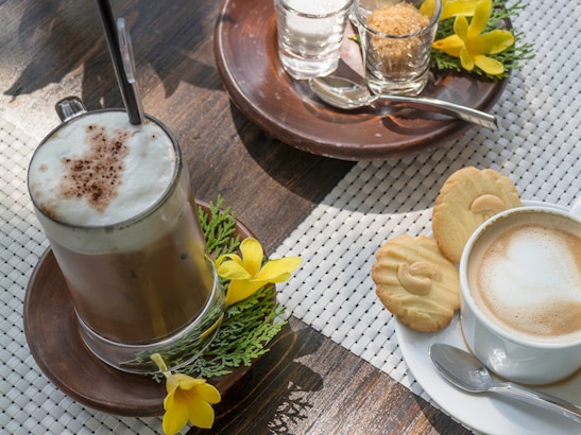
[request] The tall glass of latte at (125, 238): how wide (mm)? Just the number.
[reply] 69
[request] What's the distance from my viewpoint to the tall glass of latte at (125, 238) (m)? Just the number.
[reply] 0.627
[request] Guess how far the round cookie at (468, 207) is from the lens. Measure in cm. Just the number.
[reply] 72.3
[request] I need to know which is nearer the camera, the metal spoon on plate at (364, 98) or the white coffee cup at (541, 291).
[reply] white coffee cup
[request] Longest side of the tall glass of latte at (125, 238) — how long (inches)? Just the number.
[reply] 5.3
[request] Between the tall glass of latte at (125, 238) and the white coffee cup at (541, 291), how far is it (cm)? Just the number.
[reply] 20.7
